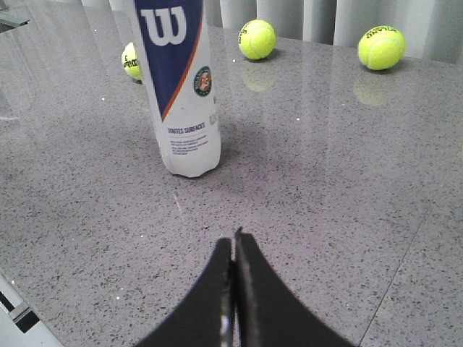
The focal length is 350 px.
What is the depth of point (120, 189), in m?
0.397
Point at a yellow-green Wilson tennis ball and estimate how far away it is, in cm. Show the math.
Location: (129, 61)
Endpoints: (125, 46), (133, 77)
Size in pixels = sqrt((133 - 125)^2 + (77 - 46)^2) = 32 px
Physical size ≈ 5.1 cm
Distance from the camera = focal length * physical size / size in pixels = 350 * 5.1 / 32 = 55.8 cm
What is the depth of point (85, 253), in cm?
33.1
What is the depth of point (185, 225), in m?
0.342
